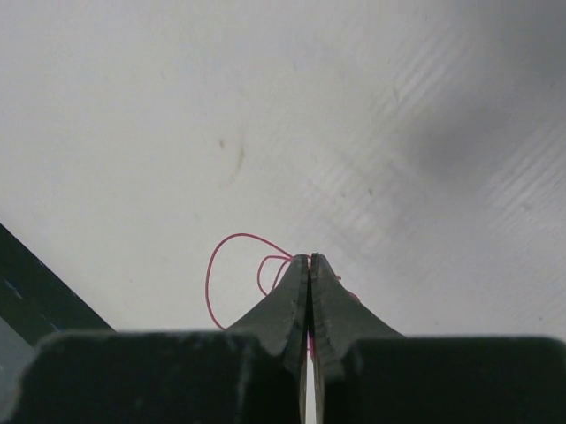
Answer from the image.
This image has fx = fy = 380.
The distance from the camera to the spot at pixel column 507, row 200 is 7.3 inches.
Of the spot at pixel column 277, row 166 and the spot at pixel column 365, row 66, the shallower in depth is the spot at pixel column 365, row 66.
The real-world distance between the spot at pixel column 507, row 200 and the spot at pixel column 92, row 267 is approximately 13.3 inches.
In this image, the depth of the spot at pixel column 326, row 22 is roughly 7.8 inches.
